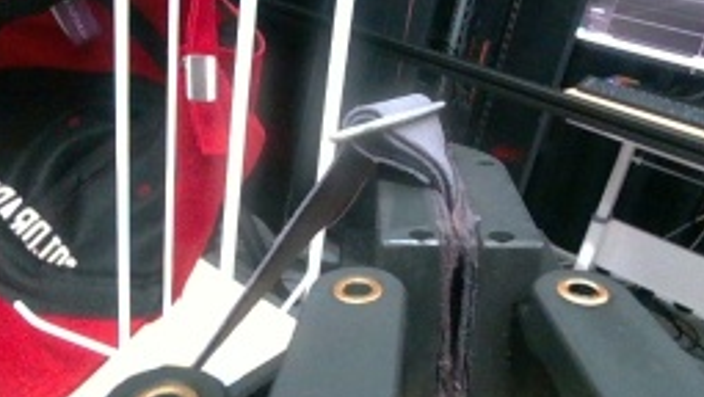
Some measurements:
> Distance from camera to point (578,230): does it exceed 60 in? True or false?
true
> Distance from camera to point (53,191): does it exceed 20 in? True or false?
false
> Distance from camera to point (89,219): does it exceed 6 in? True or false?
true
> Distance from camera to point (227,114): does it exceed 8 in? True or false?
true
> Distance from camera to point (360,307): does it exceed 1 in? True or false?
true
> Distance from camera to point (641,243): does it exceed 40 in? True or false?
true
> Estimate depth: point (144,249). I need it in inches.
approximately 13.8 in
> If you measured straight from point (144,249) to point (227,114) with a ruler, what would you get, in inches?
approximately 4.3 in
